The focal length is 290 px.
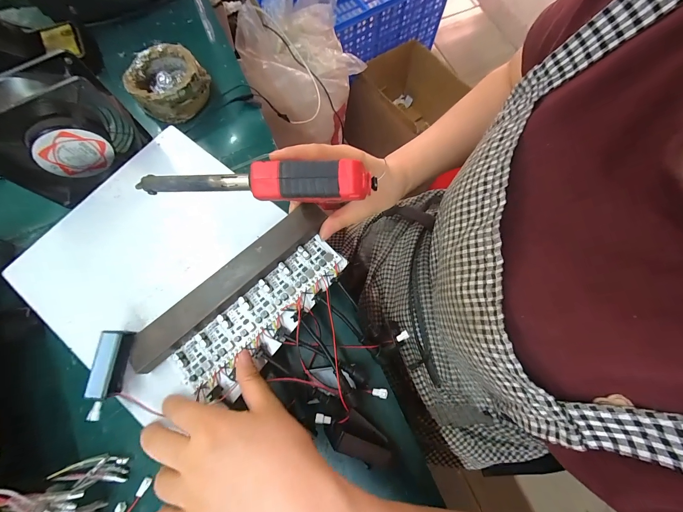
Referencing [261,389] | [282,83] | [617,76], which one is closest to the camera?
[617,76]

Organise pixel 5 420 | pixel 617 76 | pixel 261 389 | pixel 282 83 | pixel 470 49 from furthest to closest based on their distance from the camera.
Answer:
pixel 470 49 > pixel 282 83 > pixel 5 420 > pixel 261 389 > pixel 617 76

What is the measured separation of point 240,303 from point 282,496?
0.495 ft

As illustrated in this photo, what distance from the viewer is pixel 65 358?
289mm

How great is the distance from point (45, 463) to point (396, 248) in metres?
0.420

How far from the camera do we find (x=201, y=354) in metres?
0.255

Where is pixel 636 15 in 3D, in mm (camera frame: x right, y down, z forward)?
(156, -128, 152)

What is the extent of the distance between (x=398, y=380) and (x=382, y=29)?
3.470 feet

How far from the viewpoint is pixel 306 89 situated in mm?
615

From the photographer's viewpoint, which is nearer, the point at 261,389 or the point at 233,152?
the point at 261,389

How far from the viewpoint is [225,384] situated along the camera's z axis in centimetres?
24.5

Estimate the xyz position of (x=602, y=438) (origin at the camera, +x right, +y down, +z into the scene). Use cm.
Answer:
(13.5, 9.5, 14.9)

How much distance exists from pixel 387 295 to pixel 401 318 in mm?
47

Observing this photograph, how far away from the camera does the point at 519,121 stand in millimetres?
198

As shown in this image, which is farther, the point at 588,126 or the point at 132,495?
the point at 132,495

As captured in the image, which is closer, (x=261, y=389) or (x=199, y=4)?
(x=261, y=389)

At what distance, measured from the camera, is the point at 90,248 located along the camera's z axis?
28.7 cm

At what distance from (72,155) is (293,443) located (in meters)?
0.334

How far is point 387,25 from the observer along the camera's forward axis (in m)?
0.933

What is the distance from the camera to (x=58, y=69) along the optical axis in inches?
9.86

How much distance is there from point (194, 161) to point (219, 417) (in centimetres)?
25.8

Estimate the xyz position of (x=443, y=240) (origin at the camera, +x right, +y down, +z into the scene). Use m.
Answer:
(0.084, -0.012, 0.239)

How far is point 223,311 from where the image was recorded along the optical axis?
0.265 m
